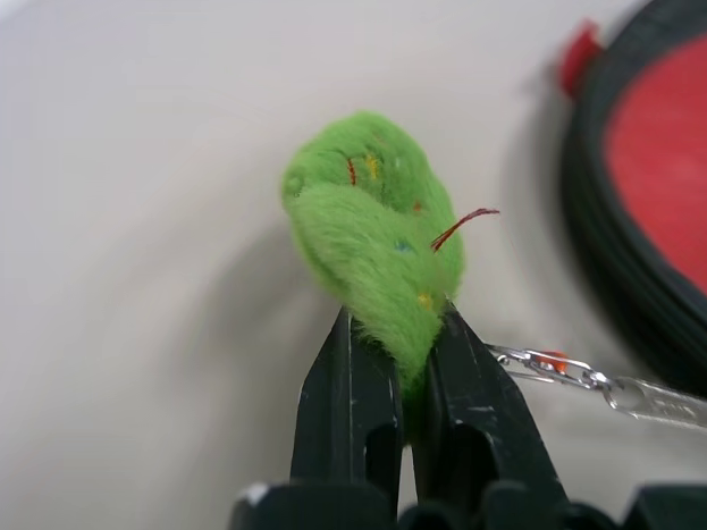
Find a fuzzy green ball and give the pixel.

column 372, row 233

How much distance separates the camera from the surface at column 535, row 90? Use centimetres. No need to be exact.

16 centimetres.

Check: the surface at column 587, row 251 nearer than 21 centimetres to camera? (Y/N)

Y

